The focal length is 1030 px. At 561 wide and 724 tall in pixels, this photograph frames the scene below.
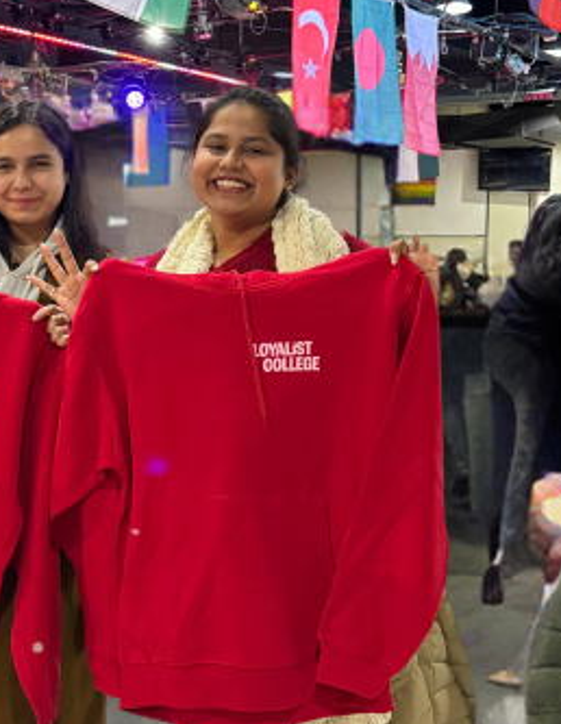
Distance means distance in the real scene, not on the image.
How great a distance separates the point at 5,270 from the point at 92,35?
355 inches

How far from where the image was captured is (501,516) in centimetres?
411

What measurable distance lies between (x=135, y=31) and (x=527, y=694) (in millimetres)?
8762

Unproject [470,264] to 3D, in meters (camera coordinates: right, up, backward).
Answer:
(1.65, 0.85, -9.09)

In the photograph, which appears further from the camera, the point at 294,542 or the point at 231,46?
the point at 231,46

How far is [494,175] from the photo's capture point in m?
10.5

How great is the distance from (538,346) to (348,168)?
623 centimetres

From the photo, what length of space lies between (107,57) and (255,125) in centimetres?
952

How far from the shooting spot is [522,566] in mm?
4239

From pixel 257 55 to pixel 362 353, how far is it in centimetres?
980

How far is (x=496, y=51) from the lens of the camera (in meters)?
9.70

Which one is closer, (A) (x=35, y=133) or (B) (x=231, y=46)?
(A) (x=35, y=133)

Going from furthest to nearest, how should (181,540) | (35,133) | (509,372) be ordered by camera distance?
(509,372)
(35,133)
(181,540)

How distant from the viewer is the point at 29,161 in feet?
6.37

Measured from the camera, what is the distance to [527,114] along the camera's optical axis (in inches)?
429

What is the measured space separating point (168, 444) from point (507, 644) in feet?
8.95

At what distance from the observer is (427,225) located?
10.8 meters

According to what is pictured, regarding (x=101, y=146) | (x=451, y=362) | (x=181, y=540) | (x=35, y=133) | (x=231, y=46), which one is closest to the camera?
(x=181, y=540)

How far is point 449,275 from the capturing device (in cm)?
693

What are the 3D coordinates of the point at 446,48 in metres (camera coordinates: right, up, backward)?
(1.57, 2.96, -9.92)

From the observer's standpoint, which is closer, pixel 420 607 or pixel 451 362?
pixel 420 607

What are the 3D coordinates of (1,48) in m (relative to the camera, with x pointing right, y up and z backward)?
(-2.93, 3.28, -10.77)

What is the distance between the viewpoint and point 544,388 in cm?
364
